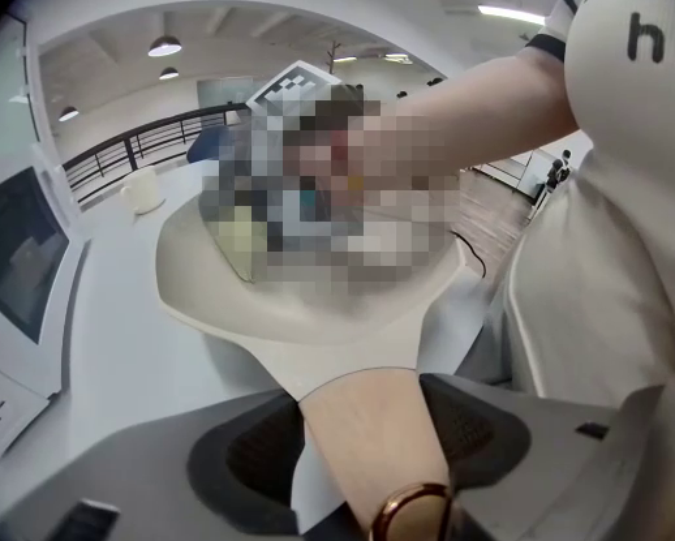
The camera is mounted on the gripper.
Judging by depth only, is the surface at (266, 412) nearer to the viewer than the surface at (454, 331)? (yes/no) Yes.
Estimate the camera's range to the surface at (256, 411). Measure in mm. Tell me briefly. Roughly 69 mm.
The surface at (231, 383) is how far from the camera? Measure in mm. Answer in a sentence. It's roughly 153 mm from the lens.
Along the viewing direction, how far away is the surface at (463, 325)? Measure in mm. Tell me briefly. Estimated at 205 mm.
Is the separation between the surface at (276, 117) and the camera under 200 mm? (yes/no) Yes.
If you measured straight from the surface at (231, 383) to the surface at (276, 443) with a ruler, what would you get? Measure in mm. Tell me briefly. About 108 mm, straight-line.
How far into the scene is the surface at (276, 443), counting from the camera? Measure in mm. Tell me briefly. Maybe 72 mm.
